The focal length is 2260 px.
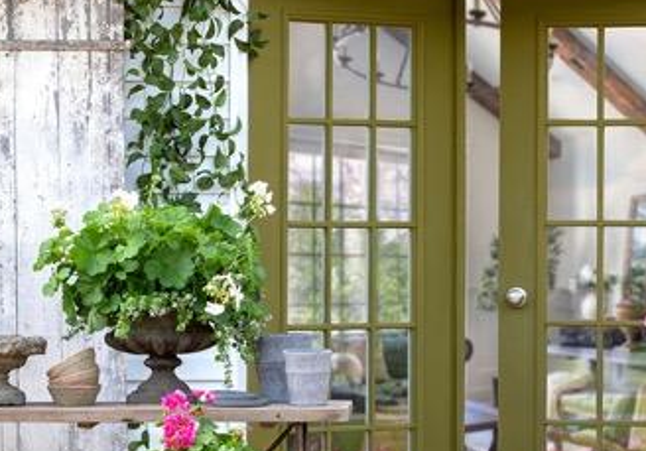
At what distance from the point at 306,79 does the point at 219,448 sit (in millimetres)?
1835

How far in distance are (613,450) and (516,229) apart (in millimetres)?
846

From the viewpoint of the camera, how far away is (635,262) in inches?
316

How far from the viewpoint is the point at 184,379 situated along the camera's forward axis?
7389 millimetres

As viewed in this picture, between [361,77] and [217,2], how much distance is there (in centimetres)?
70

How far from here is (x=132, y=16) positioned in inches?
287

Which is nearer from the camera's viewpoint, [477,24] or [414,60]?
[414,60]

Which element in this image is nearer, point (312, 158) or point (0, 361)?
point (0, 361)

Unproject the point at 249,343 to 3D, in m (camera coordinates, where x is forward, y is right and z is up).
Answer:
(6.62, -0.22, -0.35)

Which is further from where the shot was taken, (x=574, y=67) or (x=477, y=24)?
(x=477, y=24)

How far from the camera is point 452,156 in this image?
26.2 ft

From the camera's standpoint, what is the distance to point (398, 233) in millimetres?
7956

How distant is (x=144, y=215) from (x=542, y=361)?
2.03 metres

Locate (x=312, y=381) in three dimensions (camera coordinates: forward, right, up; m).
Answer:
(6.62, -0.03, -0.45)

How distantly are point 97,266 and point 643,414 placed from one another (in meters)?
2.39

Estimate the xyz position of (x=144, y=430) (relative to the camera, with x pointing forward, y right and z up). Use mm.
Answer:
(7176, -567, -652)

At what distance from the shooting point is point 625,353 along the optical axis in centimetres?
804

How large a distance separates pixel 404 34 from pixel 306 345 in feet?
5.32

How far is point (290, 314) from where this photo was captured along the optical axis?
775 centimetres

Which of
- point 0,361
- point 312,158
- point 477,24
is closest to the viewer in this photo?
point 0,361

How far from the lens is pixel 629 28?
799cm

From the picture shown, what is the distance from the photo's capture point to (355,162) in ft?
25.8

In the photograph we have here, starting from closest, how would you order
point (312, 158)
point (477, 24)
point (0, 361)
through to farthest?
point (0, 361) < point (312, 158) < point (477, 24)
